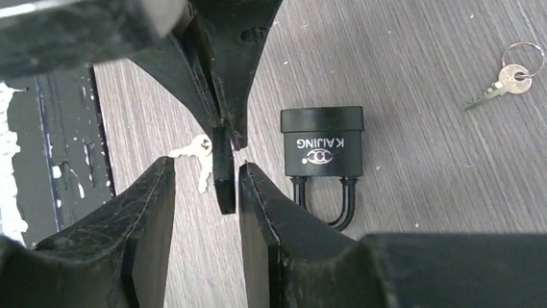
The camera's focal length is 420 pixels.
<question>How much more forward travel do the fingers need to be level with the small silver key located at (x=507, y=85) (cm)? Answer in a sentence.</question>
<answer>The remaining forward travel before the fingers are even with the small silver key located at (x=507, y=85) is 10.9 cm.</answer>
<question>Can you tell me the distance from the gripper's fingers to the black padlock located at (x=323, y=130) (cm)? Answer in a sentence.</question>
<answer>The black padlock located at (x=323, y=130) lies roughly 15.4 cm from the fingertips.</answer>
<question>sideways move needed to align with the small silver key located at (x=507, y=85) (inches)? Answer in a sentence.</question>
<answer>Lining my fingers up with the small silver key located at (x=507, y=85) takes a sideways move of 7.7 in to the right.</answer>
